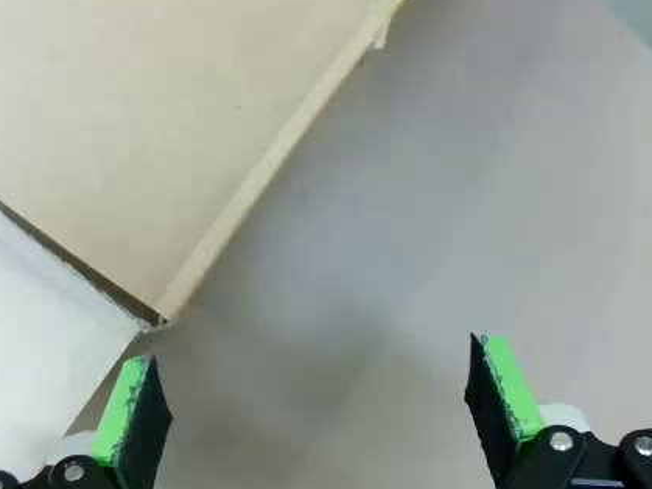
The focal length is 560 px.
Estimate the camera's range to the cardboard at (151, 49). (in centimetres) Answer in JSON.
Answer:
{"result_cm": 14.2}
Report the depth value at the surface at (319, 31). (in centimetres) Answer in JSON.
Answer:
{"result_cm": 15.3}
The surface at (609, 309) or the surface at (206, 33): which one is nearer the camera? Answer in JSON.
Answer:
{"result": "surface at (206, 33)"}
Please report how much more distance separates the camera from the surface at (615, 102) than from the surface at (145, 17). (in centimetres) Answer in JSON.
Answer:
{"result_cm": 15.2}
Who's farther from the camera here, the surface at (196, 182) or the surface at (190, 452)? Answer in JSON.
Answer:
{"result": "surface at (190, 452)"}
